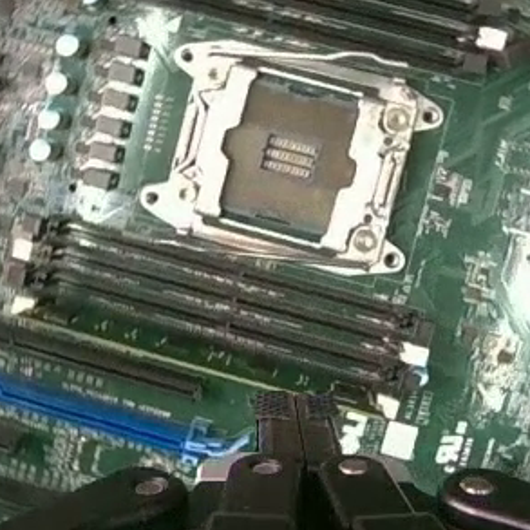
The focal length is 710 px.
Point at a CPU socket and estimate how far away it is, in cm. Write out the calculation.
Position in the image: (293, 138)
Edges: (181, 126), (399, 177)
Apparent span = √((399 − 181)² + (177 − 126)²) = 224 px
True span ≈ 8.5 cm
Depth = focal length × true span / apparent span = 710 × 8.5 / 224 = 26.9 cm
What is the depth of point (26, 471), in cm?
28.7
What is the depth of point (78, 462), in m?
0.28
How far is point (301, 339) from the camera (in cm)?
27.2
